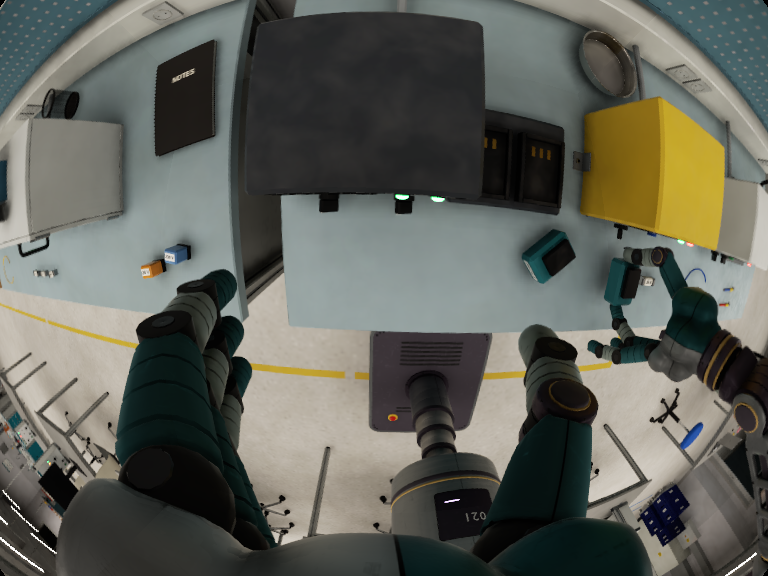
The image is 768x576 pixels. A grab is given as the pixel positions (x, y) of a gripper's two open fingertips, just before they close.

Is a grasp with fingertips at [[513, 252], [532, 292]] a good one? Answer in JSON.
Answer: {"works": false, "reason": "misses"}

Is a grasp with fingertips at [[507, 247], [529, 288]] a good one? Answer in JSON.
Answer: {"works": false, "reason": "misses"}

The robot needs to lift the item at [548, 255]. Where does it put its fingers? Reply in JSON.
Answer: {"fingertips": [[525, 245], [546, 284]]}

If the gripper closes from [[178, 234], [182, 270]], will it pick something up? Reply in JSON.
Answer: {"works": true}

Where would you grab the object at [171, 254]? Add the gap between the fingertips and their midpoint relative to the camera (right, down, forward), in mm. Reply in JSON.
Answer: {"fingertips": [[179, 267], [181, 237]], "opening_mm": 63, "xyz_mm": [-393, -68, 454]}

